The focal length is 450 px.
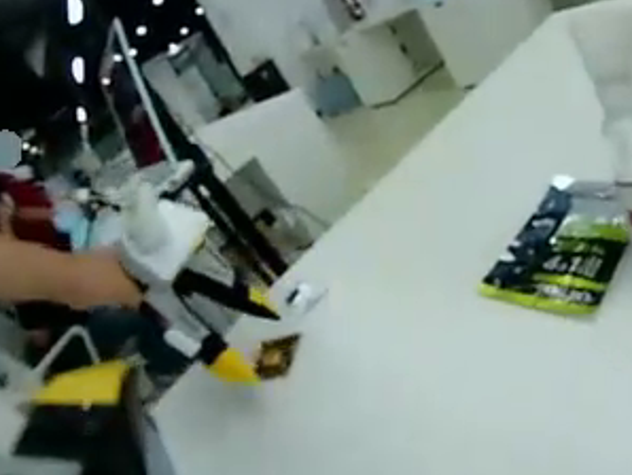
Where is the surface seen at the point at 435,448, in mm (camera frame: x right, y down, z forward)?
(74, 146, 270)

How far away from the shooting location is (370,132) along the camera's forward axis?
11.171ft

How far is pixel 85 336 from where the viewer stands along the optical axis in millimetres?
1401

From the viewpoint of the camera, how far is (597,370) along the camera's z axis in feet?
0.77

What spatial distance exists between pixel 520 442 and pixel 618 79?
23.6 cm

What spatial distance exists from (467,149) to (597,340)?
1.277 feet

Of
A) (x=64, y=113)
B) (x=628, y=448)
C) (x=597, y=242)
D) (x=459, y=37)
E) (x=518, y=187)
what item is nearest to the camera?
(x=628, y=448)

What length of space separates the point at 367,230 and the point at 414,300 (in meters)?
0.18

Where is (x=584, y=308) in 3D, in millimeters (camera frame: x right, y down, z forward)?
(185, 57, 270)

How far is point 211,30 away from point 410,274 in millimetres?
5111

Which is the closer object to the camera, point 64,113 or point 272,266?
point 272,266

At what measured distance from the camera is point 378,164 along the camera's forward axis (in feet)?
9.15

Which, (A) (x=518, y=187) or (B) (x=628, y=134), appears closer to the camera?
(B) (x=628, y=134)

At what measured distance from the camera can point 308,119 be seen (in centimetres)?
211.2

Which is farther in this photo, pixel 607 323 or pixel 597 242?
pixel 597 242

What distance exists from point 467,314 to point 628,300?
13.4 centimetres

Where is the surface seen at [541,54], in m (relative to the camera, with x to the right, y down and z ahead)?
(0.420, -0.343, 0.707)

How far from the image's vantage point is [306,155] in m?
2.13

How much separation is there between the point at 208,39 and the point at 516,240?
5.07m

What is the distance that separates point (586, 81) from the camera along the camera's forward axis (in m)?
0.53

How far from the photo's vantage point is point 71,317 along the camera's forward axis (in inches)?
56.34

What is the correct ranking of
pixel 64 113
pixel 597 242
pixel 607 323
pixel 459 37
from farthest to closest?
1. pixel 64 113
2. pixel 459 37
3. pixel 597 242
4. pixel 607 323

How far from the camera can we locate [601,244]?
0.30 m
